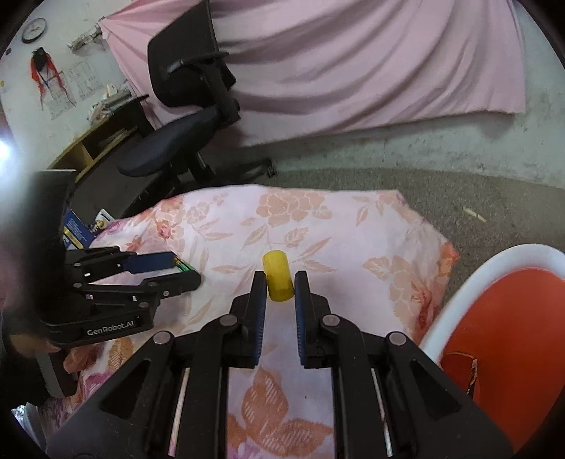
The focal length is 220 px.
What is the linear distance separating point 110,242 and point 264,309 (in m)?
0.302

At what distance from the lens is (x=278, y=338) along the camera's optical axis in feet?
0.404

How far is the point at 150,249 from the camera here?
0.229 meters

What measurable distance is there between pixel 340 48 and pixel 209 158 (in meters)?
0.930

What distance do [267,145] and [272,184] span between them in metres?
0.209

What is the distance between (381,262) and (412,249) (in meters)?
0.042

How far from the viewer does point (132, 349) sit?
0.127 metres

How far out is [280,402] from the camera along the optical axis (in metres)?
0.089

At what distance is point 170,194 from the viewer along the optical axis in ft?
4.674

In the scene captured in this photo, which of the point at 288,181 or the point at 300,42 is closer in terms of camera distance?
the point at 300,42

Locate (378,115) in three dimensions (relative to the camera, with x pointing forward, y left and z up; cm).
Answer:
(70.8, -39.0, 42.7)

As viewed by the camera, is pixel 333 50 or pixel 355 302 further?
pixel 333 50

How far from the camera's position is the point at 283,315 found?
0.135 meters

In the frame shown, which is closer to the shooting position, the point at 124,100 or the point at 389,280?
the point at 389,280

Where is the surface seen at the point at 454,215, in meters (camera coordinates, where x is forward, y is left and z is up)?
(0.644, -0.686, 0.036)

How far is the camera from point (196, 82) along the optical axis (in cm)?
68.5

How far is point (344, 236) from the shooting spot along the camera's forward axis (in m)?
0.166
